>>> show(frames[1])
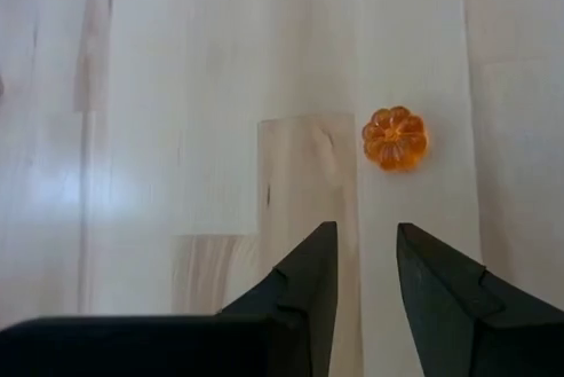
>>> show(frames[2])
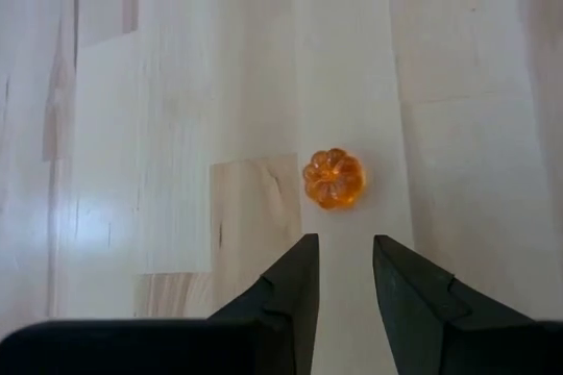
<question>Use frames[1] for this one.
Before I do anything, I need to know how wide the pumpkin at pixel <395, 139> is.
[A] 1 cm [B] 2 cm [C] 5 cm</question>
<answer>B</answer>
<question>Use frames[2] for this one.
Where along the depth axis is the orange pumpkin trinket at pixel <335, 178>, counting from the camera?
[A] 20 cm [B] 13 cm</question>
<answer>B</answer>
